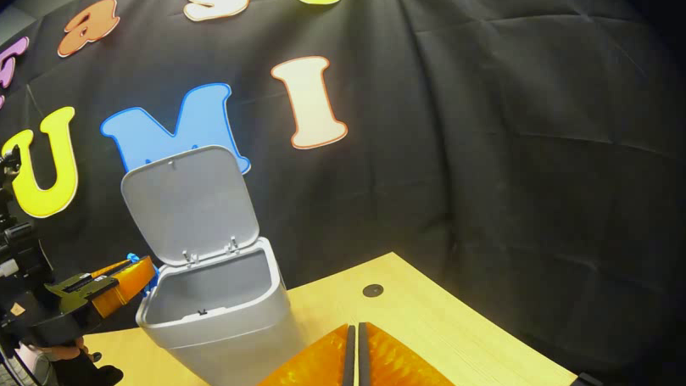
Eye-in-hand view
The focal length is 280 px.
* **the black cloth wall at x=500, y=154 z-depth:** 0.682m
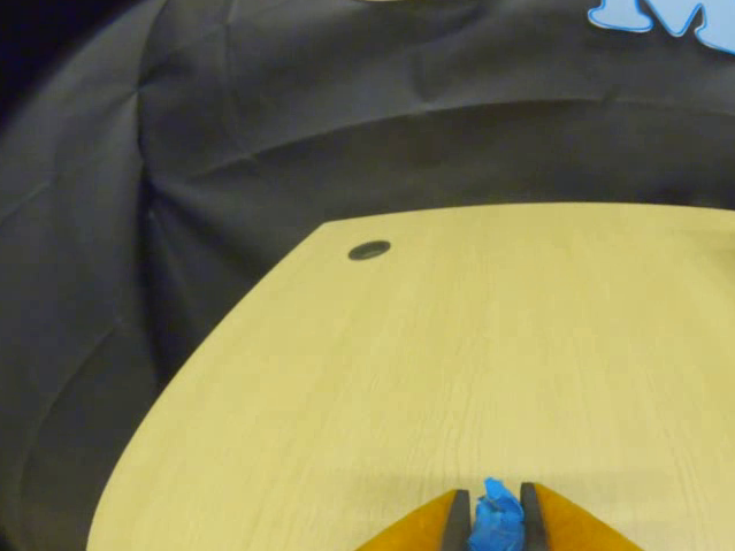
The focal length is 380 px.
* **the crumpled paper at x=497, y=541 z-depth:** 0.084m
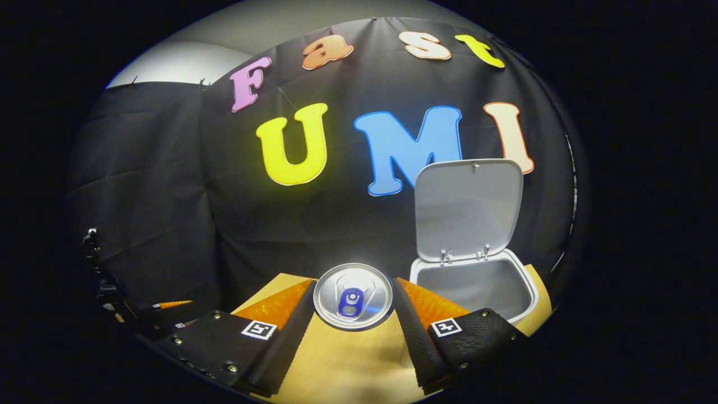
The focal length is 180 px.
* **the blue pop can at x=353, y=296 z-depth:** 0.114m
